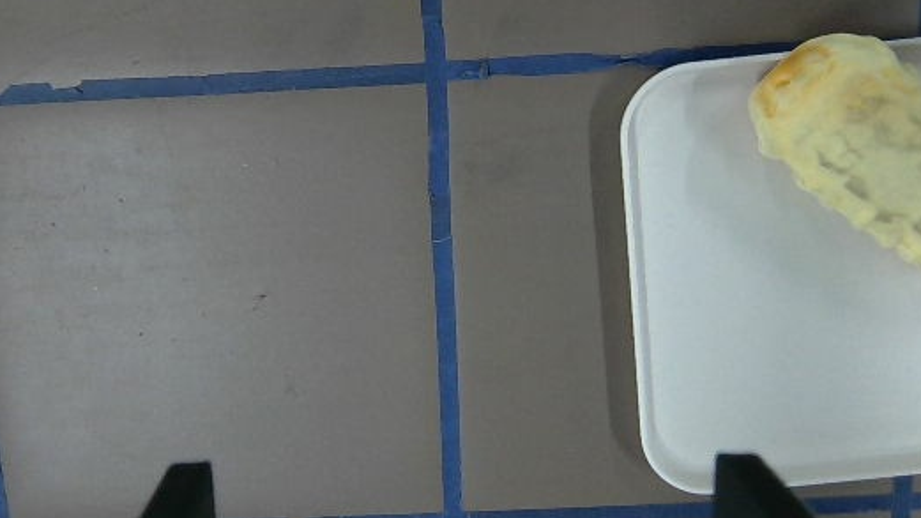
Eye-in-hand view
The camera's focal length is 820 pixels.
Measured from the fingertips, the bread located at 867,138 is 28 centimeters away.
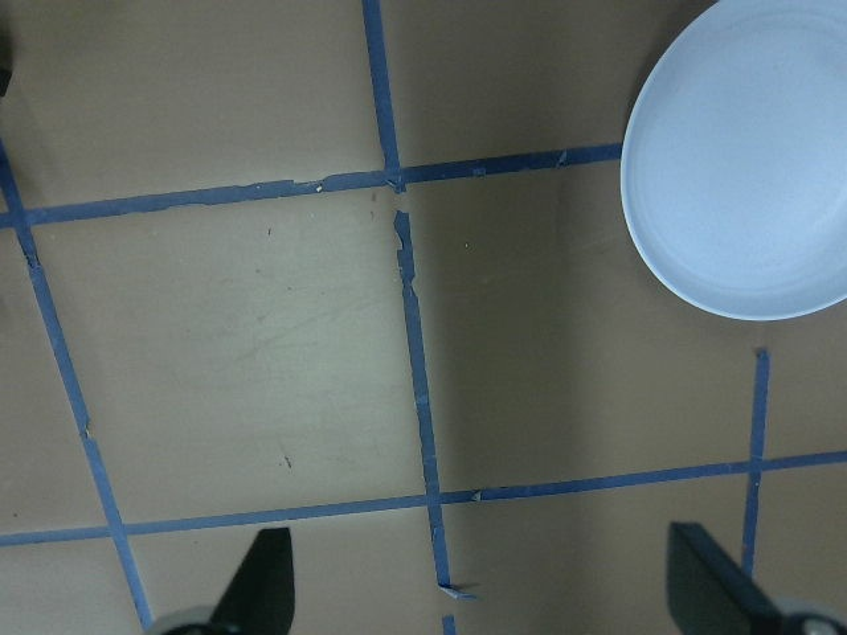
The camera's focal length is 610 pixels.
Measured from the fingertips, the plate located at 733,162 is 33 centimeters away.
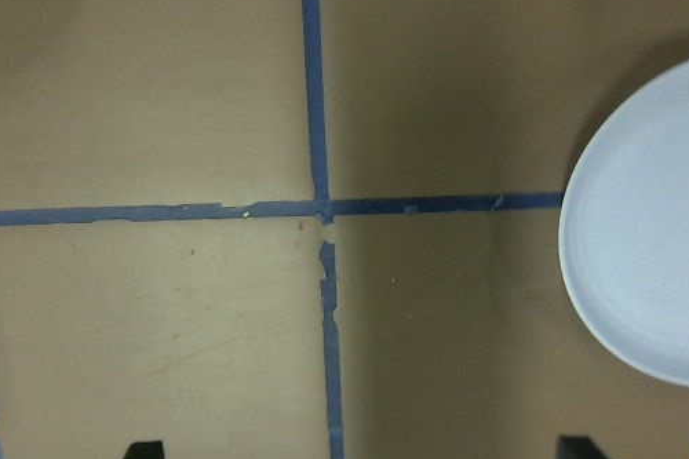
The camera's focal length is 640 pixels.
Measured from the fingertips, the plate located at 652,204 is 33 centimeters away.
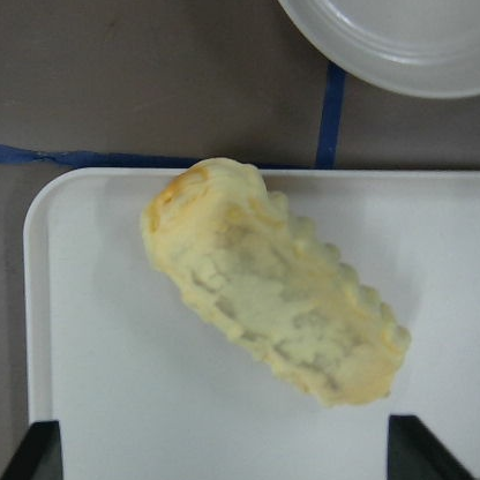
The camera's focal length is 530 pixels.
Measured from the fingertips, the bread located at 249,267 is 9 centimeters away.
